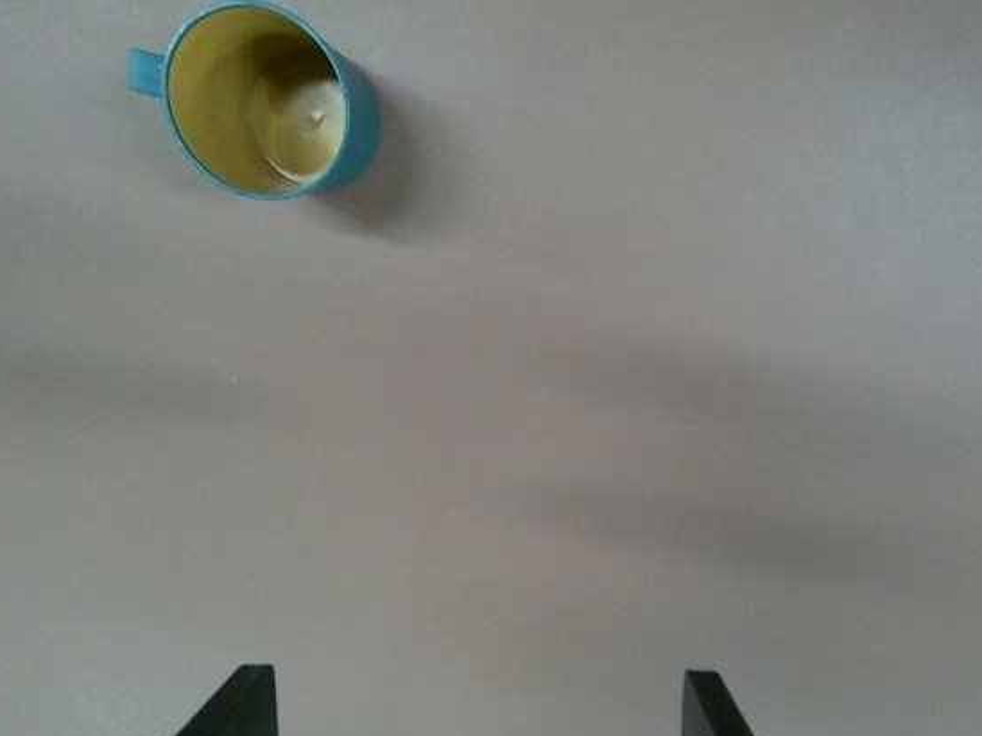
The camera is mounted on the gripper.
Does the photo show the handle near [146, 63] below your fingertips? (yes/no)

no

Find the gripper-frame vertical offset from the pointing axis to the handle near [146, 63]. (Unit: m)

0.21 up

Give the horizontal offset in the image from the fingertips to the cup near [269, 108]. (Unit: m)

0.14 to the left

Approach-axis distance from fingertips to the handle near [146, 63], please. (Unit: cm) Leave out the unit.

18

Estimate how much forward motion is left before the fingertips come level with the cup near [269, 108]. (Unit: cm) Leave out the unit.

26

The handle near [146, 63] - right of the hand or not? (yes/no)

no

